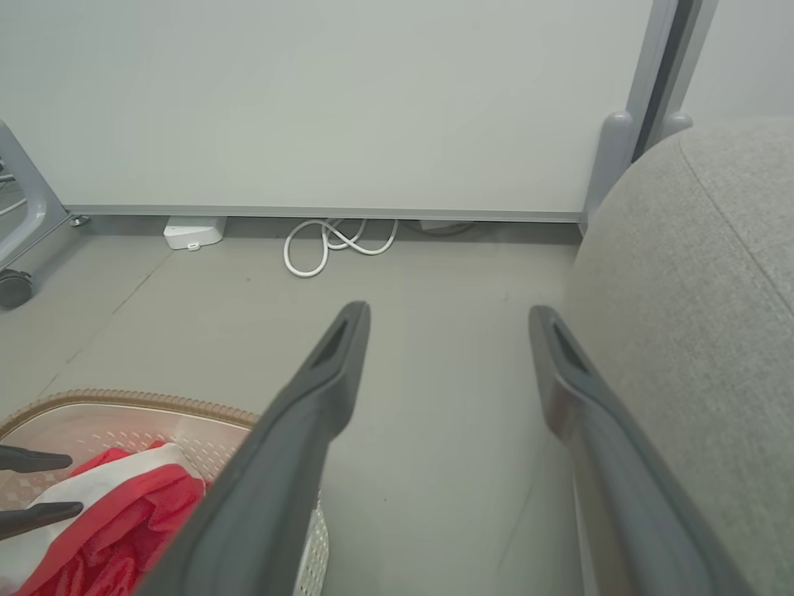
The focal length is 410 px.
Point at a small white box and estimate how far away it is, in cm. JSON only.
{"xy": [192, 232], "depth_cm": 73.5}
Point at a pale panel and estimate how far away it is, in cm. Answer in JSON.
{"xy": [340, 100], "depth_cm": 56.3}
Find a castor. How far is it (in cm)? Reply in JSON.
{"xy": [6, 290], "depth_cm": 62.2}
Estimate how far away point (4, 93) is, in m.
0.573
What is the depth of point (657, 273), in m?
0.223
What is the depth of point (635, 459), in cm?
6.5
